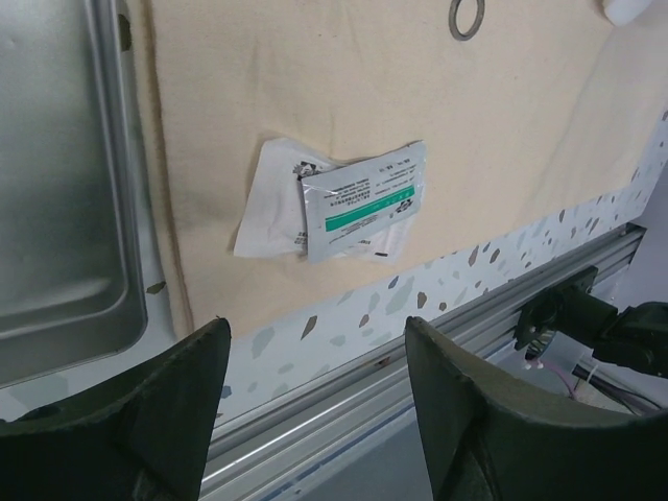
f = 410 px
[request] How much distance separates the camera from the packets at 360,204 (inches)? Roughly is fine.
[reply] 9
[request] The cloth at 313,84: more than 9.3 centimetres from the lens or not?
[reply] Yep
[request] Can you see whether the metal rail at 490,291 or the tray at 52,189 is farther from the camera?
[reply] metal rail
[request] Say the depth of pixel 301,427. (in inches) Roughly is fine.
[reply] 12
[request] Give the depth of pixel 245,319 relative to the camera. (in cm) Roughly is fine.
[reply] 22
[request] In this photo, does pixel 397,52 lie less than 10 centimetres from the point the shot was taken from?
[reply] Nope
